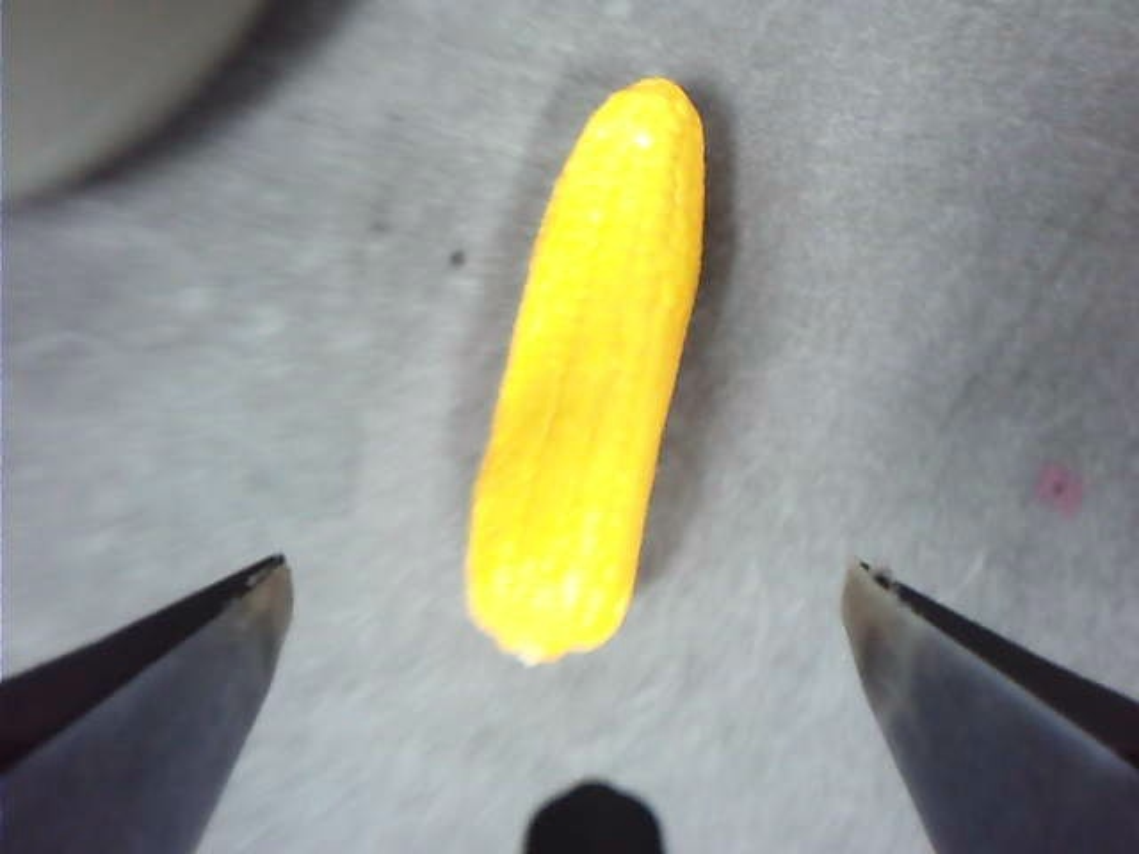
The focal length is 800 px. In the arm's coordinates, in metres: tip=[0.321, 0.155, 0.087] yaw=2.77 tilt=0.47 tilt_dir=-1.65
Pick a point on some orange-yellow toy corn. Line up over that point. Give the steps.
Orange-yellow toy corn: pixel (563, 488)
Going straight down, the gripper lands at: (608, 558)
Error right in the image ≈ -0.010 m
Error up in the image ≈ 0.014 m
Image right, in the arm's axes = (cos(yaw), sin(yaw)) = (cos(2.77), sin(2.77)) = (-0.932, 0.363)
Image up, in the arm's axes = (-sin(yaw), cos(yaw)) = (-0.363, -0.932)
Move = error right · image right + error up · image up = -0.010 · (-0.932, 0.363) + 0.014 · (-0.363, -0.932) = (0.004, -0.017) m
New position = tip + move = (0.321, 0.155) + (0.004, -0.017) = (0.325, 0.138) m
Distance to move = √(0.004² + (-0.017)²) = 0.017 m
Lined up already (within 0.02 m)? 0.017 < 0.02, so yes
